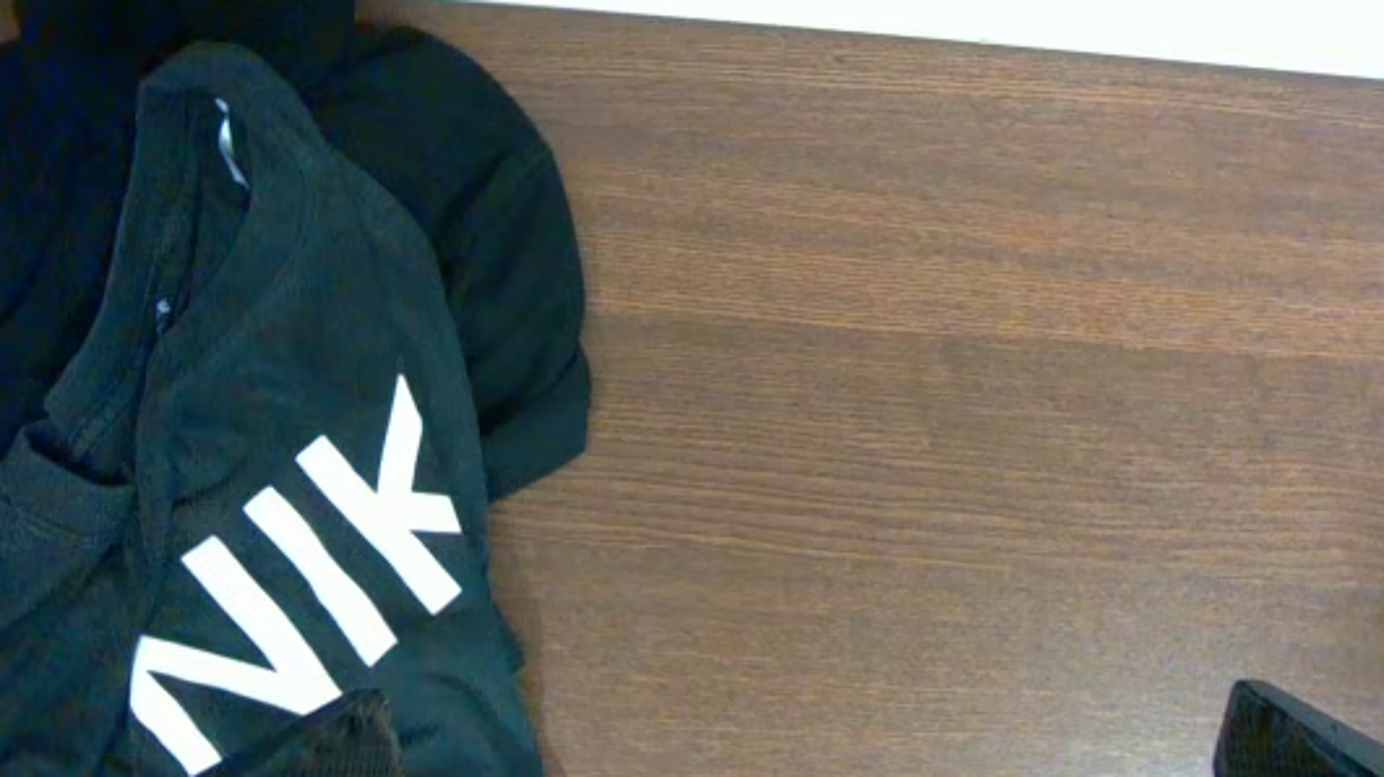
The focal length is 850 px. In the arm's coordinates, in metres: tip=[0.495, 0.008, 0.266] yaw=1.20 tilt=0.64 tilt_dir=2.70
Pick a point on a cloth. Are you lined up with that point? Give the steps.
Cloth: pixel (235, 496)
Spot straight below the gripper: (777, 624)
Gap right in the picture ≈ -0.219 m
Gap up in the picture ≈ 0.050 m
Picture right, in the arm's axes = (cos(yaw), sin(yaw)) = (cos(1.20), sin(1.20)) = (0.362, 0.932)
Picture up, in the arm's axes = (-sin(yaw), cos(yaw)) = (-0.932, 0.362)
Move = gap right * picture right + gap up * picture up = -0.219 * (0.362, 0.932) + 0.050 * (-0.932, 0.362) = (-0.126, -0.186) m
New position = tip + move = (0.495, 0.008) + (-0.126, -0.186) = (0.369, -0.178) m
Distance to move = sqrt((-0.126)^2 + (-0.186)^2) = 0.225 m
Lined up (within 0.02 m)? 0.225 >= 0.02, so no
